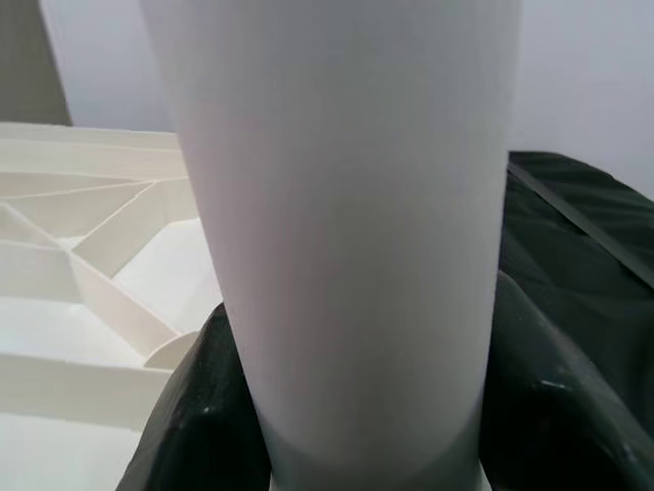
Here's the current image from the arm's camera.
Prompt: Would you say the spot at pixel (527, 211) or the spot at pixel (246, 337) is farther from the camera?
Response: the spot at pixel (527, 211)

Prompt: Checking: how far is the spot at pixel (586, 244) from my camera right now? In cm, please.
Response: 31.0 cm

Prompt: the spot at pixel (276, 69) or the spot at pixel (554, 268) nearer to camera
Response: the spot at pixel (276, 69)

Prompt: checking depth order, the spot at pixel (558, 291) or the spot at pixel (598, 183) nearer the camera?
Response: the spot at pixel (558, 291)

